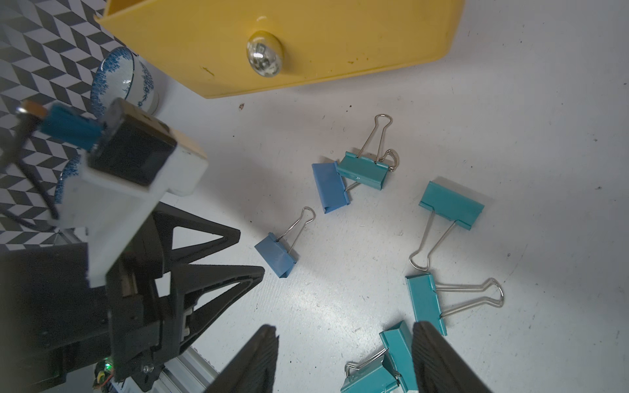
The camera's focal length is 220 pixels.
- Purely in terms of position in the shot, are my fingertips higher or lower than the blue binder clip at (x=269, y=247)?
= lower
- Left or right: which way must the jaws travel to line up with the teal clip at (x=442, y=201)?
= right
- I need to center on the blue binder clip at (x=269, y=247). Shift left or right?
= left
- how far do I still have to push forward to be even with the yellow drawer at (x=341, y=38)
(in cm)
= 9.0
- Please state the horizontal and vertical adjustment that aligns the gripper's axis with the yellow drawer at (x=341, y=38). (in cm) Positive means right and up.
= 0.4, 11.0
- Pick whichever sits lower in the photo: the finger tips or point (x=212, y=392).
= point (x=212, y=392)
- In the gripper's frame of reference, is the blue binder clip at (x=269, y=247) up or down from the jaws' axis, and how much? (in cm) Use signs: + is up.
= -7.2
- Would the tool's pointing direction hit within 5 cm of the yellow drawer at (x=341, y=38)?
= no
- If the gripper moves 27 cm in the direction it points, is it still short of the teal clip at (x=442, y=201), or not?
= no
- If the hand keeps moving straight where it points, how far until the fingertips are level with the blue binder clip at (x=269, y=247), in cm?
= 14.7
